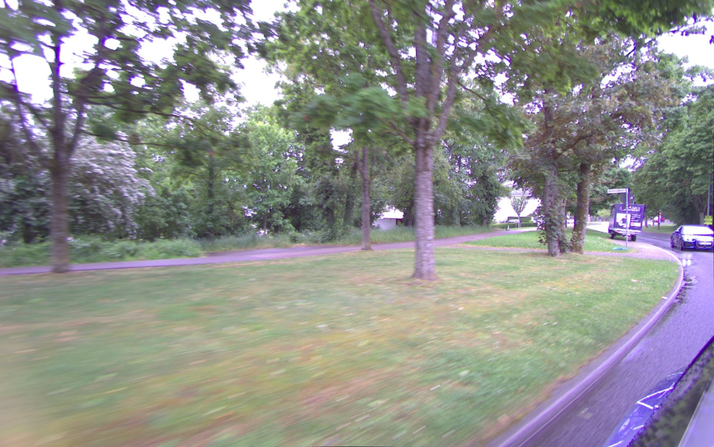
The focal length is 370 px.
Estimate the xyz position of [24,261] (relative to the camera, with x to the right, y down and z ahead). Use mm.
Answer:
(-10612, 1303, 11959)

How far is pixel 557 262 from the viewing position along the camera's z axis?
11.1 m

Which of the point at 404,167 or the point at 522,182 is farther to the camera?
the point at 404,167

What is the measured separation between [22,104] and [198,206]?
14.8 metres

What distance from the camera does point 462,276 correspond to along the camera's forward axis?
769 cm

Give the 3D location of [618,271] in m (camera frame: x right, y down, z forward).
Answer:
(7.07, 1.33, 9.81)

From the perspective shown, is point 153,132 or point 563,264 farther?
point 153,132

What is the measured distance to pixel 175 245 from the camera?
1499 cm

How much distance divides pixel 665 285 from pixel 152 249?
15999 mm

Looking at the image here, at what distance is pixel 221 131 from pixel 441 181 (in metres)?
20.2

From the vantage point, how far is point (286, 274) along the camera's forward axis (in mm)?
7553

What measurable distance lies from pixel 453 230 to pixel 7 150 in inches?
1101

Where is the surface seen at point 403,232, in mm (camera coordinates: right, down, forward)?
(3452, 893, 24956)

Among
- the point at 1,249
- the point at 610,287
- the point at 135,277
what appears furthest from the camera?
the point at 1,249

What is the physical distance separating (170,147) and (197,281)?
427 cm

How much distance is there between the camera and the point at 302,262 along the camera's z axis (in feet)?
36.0

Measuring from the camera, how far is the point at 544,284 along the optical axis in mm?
7445

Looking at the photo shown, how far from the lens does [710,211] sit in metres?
42.4

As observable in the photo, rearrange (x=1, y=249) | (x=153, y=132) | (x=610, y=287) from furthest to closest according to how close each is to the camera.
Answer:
(x=153, y=132)
(x=1, y=249)
(x=610, y=287)

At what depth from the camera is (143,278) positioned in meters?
7.00

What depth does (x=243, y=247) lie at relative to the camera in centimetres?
2062

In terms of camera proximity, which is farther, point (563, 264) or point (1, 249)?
point (1, 249)

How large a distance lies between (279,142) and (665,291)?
29.6 meters
